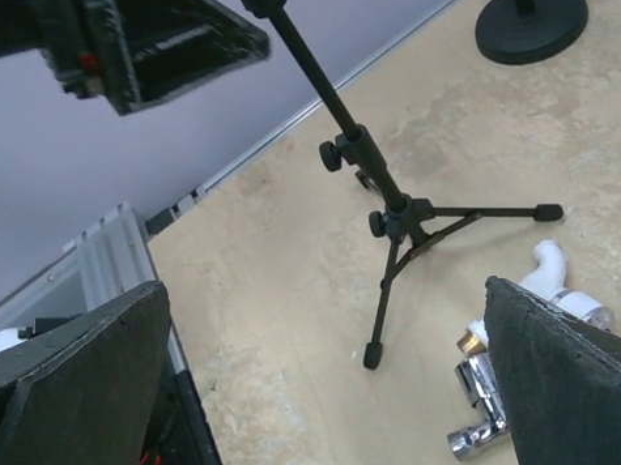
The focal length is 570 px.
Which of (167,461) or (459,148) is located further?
(459,148)

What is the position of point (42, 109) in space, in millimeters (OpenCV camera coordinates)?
(-281, -130, 599)

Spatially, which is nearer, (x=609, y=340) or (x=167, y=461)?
(x=609, y=340)

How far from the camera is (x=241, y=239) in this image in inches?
23.89

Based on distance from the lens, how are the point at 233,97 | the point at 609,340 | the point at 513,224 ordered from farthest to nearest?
the point at 233,97 > the point at 513,224 > the point at 609,340

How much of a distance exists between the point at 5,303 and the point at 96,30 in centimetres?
61.0

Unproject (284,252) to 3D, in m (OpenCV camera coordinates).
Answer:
(-0.026, 0.020, 0.568)

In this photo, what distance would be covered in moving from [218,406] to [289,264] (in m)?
0.146

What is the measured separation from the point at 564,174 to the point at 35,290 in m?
0.620

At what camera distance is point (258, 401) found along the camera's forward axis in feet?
1.621

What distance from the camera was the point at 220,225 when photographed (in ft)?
2.078

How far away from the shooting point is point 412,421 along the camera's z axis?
42.2 centimetres

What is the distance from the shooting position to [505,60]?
1.822ft

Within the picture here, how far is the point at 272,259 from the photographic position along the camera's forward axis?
1.875 ft

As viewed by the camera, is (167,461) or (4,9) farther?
(167,461)

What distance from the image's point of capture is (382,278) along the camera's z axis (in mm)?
453

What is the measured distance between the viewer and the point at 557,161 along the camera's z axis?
47.7 cm

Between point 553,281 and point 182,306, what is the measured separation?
0.365 meters

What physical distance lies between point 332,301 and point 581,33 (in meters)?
0.351

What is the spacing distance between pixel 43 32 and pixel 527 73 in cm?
45.1

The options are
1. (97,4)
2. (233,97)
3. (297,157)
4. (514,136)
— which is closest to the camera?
(97,4)

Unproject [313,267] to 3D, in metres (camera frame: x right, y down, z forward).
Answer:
(0.003, 0.033, 0.542)

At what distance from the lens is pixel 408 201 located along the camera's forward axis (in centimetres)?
43.9
